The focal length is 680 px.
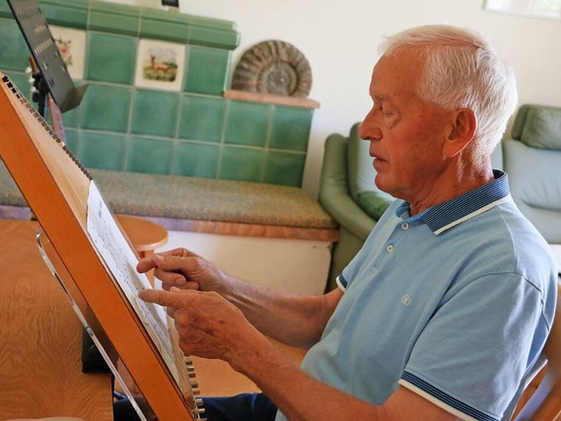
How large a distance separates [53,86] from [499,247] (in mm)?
1289

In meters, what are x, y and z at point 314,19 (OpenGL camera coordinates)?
(0.17, 0.97, -3.47)

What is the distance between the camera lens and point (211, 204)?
9.89ft

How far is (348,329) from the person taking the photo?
1207 mm

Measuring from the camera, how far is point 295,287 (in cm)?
321

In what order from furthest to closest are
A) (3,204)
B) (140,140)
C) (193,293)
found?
(140,140) > (3,204) > (193,293)

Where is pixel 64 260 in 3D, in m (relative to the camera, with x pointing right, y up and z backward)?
(-0.22, -0.05, -0.70)

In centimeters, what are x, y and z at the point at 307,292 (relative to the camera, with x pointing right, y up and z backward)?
(13, -39, -325)

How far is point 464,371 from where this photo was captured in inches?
36.9

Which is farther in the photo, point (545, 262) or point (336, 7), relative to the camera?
point (336, 7)

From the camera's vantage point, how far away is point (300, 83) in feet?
11.5

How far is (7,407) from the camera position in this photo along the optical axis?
0.88 meters

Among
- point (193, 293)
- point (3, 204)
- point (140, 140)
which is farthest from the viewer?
point (140, 140)

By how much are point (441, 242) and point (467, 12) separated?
9.36 ft

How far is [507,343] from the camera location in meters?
0.95

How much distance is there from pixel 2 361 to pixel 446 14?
318 cm

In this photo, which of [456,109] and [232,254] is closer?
[456,109]

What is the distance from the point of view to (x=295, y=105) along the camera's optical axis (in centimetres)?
340

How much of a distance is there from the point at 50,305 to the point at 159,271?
0.21 metres

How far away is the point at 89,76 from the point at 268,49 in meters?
0.88

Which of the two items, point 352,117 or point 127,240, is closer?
point 127,240

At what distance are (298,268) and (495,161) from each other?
4.01ft

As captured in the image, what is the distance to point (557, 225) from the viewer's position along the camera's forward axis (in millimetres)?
3672
